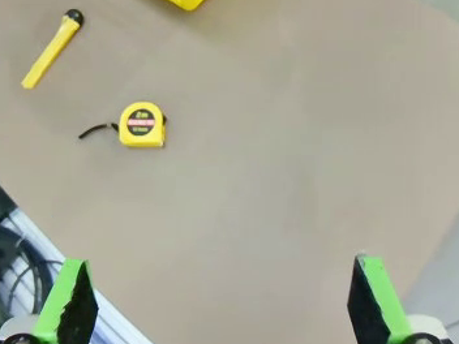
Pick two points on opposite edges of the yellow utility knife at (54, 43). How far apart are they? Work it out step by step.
True size ~ 14.3 cm
Opposite edges: (23, 86), (79, 12)
Apparent size = sqrt((79 - 23)**2 + (86 - 12)**2) = 93 px
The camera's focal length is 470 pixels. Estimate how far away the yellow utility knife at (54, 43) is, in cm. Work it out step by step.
Distance = focal length * true size / apparent size = 470 * 14.3 / 93 = 72.3 cm
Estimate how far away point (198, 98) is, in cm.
63.5
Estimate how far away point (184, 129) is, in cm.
62.2
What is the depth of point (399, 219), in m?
0.54
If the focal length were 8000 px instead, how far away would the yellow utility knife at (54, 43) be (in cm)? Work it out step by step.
Distance = focal length * true size / apparent size = 8000 * 14.3 / 93 = 1230.1 cm
